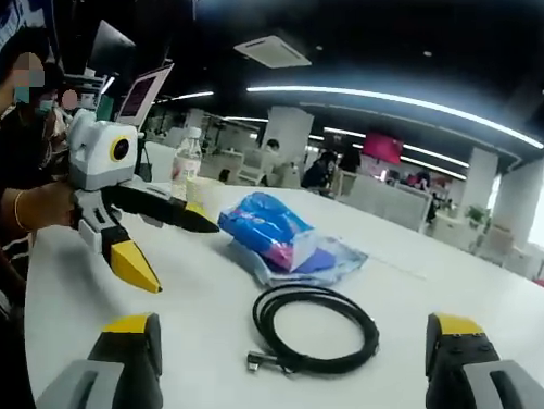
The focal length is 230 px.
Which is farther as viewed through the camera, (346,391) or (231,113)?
(231,113)

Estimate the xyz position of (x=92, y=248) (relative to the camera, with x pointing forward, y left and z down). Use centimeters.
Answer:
(15.9, 16.2, 3.6)

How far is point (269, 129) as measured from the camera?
5179mm

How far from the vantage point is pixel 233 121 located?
220.22 inches

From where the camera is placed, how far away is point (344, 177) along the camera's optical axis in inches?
105.03

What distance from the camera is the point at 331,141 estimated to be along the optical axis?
13.299ft

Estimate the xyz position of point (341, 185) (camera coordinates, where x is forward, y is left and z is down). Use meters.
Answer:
(2.672, -0.828, -0.232)

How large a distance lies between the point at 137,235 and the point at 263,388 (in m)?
0.30

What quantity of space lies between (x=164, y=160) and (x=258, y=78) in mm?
3800

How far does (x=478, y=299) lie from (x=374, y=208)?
1.00 metres

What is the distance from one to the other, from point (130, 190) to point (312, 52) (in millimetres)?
3938

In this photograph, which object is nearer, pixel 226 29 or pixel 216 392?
pixel 216 392

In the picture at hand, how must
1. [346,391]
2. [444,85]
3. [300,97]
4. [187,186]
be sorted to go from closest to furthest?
[346,391] → [187,186] → [444,85] → [300,97]

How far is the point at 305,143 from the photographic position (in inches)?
198.43

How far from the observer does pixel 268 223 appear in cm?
34.7

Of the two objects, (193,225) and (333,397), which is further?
(193,225)

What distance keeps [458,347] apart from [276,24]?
3660 millimetres

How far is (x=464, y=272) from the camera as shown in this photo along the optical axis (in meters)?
0.49

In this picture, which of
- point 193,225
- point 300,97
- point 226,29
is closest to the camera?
point 193,225

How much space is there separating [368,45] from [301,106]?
294.2 cm

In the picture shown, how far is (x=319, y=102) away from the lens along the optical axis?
506.9 cm

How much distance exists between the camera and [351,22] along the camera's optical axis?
2.09 meters

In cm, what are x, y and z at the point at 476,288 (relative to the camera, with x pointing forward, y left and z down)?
(38.1, -51.0, 20.7)
